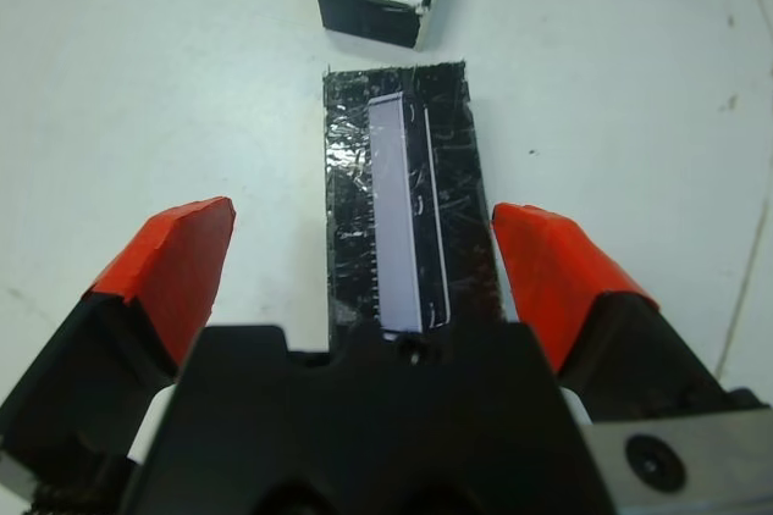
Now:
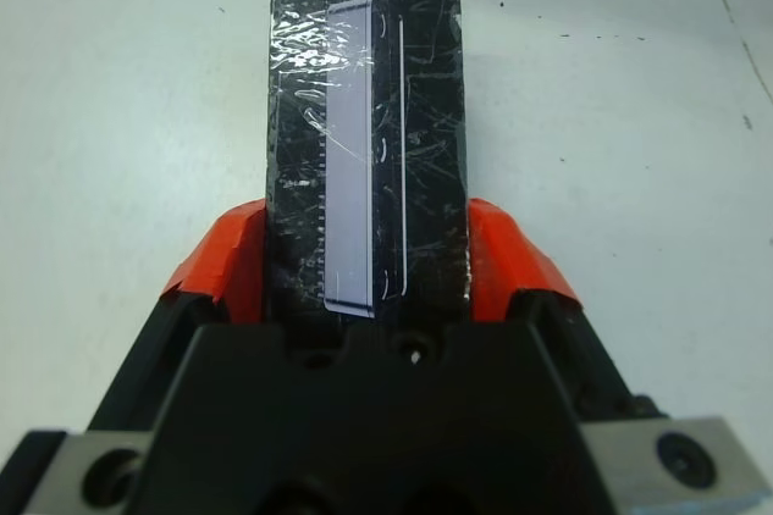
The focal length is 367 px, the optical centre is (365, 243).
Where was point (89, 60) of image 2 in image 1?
out of view
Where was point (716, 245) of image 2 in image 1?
[664, 97]
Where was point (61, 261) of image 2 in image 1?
[176, 20]
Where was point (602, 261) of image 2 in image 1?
[555, 87]
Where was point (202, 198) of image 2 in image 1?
out of view
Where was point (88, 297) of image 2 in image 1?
[187, 42]
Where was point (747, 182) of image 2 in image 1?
[716, 60]
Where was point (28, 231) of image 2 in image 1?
[160, 0]
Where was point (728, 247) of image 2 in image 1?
[675, 100]
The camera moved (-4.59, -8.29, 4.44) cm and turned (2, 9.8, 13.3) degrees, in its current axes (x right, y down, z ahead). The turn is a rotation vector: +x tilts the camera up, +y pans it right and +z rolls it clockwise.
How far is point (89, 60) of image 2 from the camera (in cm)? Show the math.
Same point in image 1: out of view, so can't triangulate
Estimated depth: about 14.3 cm
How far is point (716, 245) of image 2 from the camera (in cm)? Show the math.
Same point in image 1: (664, 97)
Lens distortion: small
With the camera's turn undone = (664, 97) rotated by (-2, -9.8, -13.3) degrees = (535, 75)
Disparity in x = 535 - 716 = -181 px
Pixels from centre = 535 - 365 = 170 px
Depth = (focal length * move right - pixels from centre * move ahead) / disparity = (367 * (-4.59) - 170 * 4.44) / (-181) = (-1684.53 - 754.8) / (-181) = -2439.33 / (-181) = 13.5 cm
